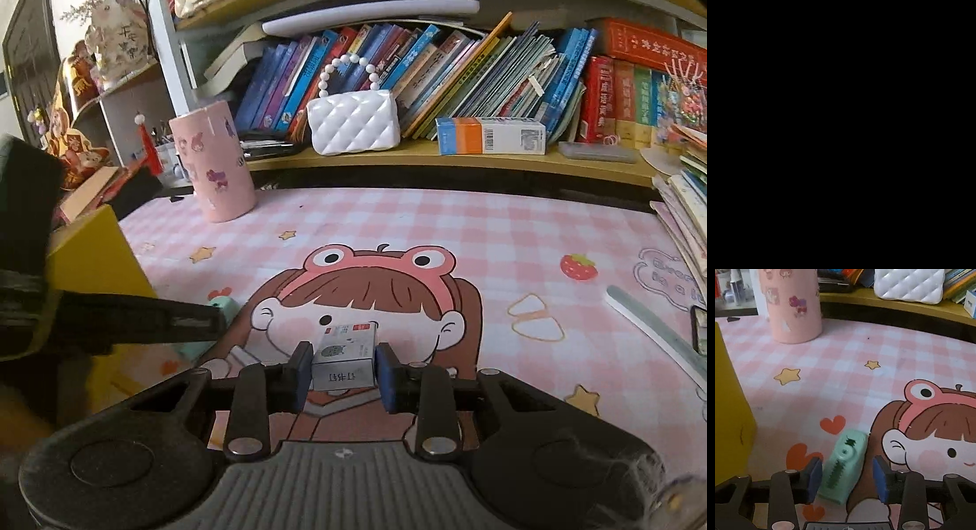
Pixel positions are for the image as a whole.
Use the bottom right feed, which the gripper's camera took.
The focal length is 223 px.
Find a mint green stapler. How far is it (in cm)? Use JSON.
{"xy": [846, 464], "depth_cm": 17.4}
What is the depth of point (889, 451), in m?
0.200
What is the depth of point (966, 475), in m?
0.179
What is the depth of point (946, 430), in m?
0.216
